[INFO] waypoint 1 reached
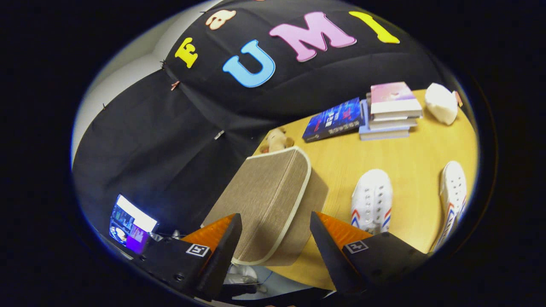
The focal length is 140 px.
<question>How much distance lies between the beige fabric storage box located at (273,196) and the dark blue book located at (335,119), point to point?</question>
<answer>17.1 inches</answer>
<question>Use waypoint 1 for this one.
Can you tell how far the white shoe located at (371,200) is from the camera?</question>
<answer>9.1 inches</answer>
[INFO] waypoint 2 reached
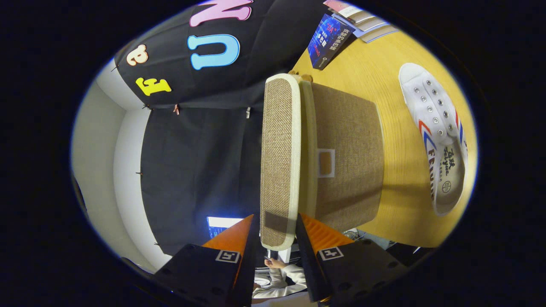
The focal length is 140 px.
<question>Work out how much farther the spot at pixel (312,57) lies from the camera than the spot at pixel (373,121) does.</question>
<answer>6.0 inches</answer>
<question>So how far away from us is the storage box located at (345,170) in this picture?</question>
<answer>7.0 inches</answer>
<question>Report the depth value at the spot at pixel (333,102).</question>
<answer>7.0 inches</answer>
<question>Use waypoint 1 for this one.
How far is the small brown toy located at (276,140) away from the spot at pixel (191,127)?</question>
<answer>32.3 inches</answer>
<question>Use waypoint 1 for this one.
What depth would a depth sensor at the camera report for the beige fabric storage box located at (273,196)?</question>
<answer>8.9 inches</answer>
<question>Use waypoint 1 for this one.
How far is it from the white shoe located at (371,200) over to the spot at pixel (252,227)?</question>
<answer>9.6 inches</answer>
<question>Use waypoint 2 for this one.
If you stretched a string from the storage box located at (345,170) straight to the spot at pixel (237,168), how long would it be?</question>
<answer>40.2 inches</answer>
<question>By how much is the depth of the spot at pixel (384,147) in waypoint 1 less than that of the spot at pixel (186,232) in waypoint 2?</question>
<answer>22.5 inches</answer>
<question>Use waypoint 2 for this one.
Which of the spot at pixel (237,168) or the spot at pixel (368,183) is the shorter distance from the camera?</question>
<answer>the spot at pixel (368,183)</answer>
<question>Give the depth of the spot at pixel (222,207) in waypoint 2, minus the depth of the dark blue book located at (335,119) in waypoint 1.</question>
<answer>21.0 inches</answer>
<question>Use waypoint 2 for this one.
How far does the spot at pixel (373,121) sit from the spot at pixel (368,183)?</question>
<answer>5.3 inches</answer>
